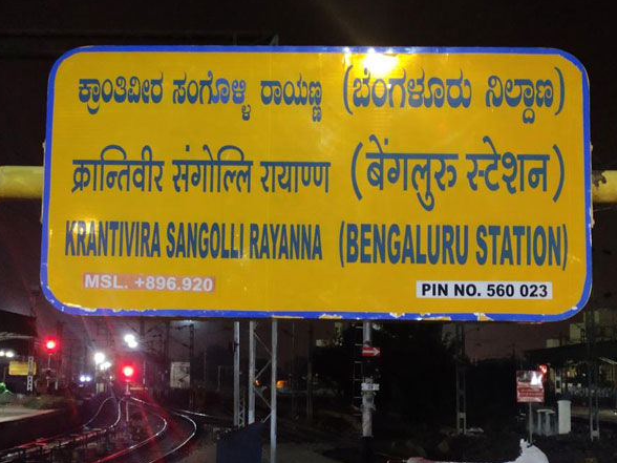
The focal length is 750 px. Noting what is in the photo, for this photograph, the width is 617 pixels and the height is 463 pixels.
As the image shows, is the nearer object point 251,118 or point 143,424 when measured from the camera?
point 251,118

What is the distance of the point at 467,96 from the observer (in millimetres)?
3495

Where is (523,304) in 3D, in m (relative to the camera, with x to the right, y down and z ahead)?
(0.94, 0.32, 3.31)

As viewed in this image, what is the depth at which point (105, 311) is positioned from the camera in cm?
332

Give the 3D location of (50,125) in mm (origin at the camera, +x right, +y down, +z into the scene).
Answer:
(-1204, -496, 3496)

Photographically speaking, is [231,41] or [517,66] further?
[231,41]

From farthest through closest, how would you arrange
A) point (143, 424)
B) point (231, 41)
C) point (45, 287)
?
point (143, 424)
point (231, 41)
point (45, 287)

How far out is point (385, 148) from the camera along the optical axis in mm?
3470

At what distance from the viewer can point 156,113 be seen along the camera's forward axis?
3514 millimetres

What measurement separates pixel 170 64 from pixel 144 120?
0.29 metres

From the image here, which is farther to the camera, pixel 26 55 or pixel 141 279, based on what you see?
pixel 26 55

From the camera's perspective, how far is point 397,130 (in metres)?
3.49

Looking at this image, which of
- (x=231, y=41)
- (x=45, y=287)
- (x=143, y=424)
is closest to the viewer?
(x=45, y=287)

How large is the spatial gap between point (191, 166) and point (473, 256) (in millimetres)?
1342

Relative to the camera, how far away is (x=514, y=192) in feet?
11.2

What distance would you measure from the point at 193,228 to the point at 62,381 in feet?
230

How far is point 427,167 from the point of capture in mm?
3446

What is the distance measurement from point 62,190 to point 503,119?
205 cm

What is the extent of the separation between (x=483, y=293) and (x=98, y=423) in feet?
150

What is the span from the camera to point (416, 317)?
10.9ft

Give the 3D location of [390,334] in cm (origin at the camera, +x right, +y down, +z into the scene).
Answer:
(549, 686, 5024)

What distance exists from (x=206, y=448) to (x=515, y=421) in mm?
25225

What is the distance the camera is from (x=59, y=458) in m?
24.7
